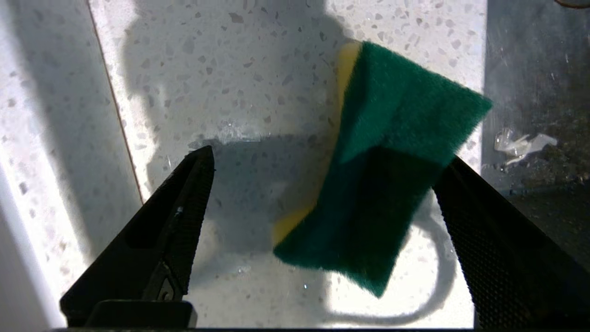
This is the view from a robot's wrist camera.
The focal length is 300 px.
3D distance between the spot at pixel 223,178 and the green-and-yellow sponge @ 387,170: 3 in.
the spot at pixel 231,190 / the spot at pixel 450,157 distance: 4 in.
the green-and-yellow sponge @ 387,170 camera range: 5 in.
range offset the spot at pixel 421,223 behind the spot at pixel 35,53: 2 in.
measured distance the spot at pixel 379,197 to the spot at pixel 255,297: 3 in.
direct distance the spot at pixel 421,223–the spot at pixel 35,53: 6 in.
camera range to the spot at pixel 223,178: 5 in.
